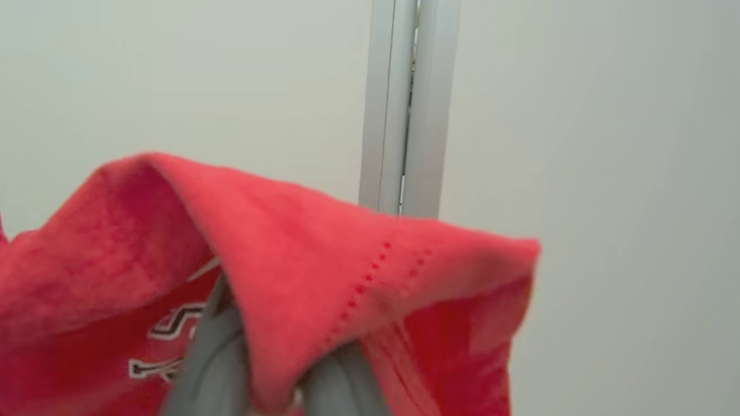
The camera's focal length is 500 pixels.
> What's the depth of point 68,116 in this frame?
19.7 inches.
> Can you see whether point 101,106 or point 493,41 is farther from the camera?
Point 101,106.
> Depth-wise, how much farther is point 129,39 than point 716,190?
2.5 inches.
